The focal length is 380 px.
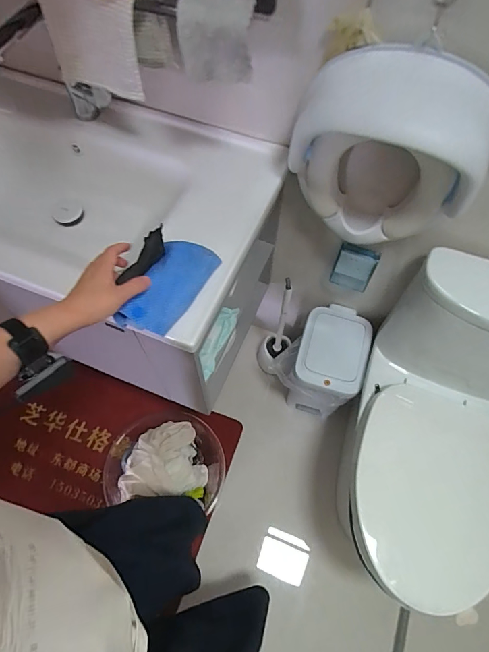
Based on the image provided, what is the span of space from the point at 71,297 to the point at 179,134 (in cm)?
47.8

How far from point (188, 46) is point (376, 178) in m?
0.377

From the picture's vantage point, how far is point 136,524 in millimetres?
634

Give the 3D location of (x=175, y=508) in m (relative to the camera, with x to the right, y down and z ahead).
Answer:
(-0.143, 0.381, 0.773)

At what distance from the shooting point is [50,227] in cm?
83.8

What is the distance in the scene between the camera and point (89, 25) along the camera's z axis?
59.3 cm

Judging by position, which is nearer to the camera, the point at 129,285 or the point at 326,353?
the point at 129,285

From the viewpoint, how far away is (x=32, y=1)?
597 mm

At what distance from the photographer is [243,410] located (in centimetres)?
129.9

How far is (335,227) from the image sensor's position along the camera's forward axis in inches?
31.89

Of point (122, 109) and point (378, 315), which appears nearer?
point (122, 109)

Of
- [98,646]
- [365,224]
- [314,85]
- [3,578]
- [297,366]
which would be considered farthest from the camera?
[297,366]

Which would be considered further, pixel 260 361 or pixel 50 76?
pixel 260 361

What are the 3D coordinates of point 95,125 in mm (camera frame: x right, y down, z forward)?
(-306, -410, 784)

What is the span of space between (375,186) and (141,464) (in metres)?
0.891

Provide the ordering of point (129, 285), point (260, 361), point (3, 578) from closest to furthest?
point (3, 578) < point (129, 285) < point (260, 361)

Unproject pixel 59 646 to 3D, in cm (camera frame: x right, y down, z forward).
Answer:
(-12.2, 21.2, 24.2)

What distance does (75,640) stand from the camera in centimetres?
25.5

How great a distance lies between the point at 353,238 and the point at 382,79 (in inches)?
11.69

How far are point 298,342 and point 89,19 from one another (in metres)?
0.809

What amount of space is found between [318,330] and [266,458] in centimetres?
50.3

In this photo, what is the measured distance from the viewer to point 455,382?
956 millimetres

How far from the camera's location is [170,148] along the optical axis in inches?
30.77
